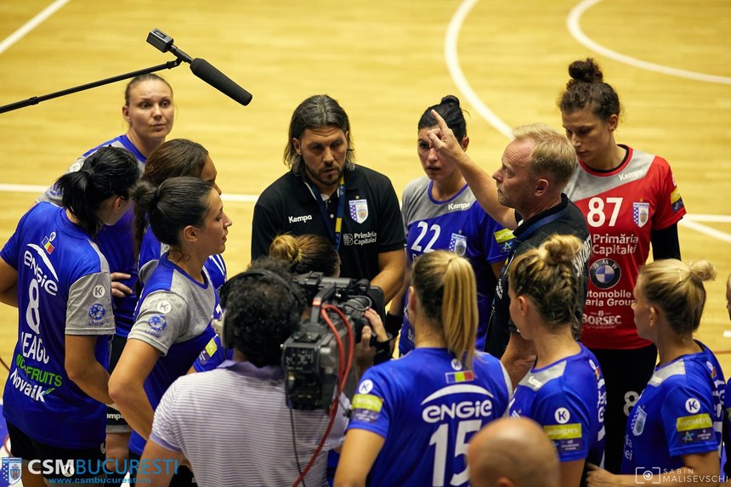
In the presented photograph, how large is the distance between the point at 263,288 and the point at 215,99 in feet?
53.3

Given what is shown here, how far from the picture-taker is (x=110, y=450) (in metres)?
9.71

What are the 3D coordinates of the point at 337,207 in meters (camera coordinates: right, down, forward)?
(-0.15, -0.19, 9.78)

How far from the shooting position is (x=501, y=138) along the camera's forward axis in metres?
20.4

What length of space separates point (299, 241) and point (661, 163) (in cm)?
260

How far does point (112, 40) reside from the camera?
80.4 feet

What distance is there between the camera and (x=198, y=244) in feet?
25.2

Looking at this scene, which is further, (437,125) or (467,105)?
(467,105)

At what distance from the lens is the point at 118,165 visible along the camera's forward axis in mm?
7953

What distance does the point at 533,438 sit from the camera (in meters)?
5.11

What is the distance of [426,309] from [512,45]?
18902 mm

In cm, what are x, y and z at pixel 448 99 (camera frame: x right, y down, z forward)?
(48, -83, 1057)

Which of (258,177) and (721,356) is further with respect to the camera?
(258,177)

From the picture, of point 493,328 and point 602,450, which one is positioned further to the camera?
point 493,328

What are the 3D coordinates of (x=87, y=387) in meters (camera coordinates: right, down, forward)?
(-1.15, 0.60, 7.62)

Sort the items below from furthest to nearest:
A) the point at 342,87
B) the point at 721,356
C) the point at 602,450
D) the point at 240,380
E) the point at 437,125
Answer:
the point at 342,87 > the point at 721,356 > the point at 437,125 > the point at 602,450 > the point at 240,380

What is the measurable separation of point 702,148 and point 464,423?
1412 centimetres

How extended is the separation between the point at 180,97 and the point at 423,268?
15.9 metres

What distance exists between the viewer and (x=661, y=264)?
731cm

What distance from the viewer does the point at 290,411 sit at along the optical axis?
5937 mm

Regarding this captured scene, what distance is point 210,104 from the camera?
71.5 ft

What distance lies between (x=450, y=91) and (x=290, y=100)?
202cm

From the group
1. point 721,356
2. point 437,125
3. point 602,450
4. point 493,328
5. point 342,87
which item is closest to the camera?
point 602,450
